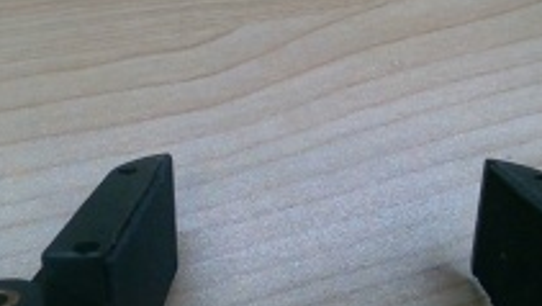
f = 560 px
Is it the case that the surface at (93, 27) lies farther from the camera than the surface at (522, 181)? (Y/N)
Y
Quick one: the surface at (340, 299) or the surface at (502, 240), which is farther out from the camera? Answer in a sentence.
Of the surface at (502, 240) and the surface at (340, 299), the camera is farther from the surface at (340, 299).
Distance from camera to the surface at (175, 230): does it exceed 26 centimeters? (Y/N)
N
